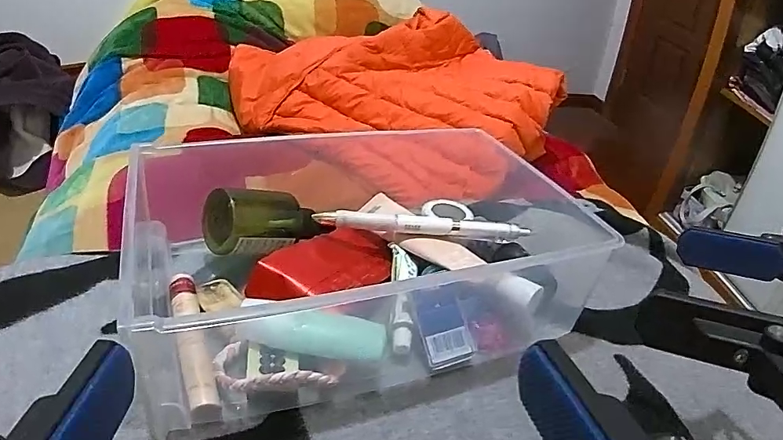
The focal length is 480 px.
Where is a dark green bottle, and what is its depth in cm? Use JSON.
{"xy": [242, 222], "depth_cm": 27.9}
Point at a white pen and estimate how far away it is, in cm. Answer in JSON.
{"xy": [342, 218], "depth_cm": 31.0}
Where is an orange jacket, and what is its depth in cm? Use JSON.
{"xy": [420, 73], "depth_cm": 70.6}
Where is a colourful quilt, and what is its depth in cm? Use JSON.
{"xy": [154, 80], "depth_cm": 73.2}
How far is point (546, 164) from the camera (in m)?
0.723
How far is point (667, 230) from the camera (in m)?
1.323
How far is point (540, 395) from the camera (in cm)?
9.4
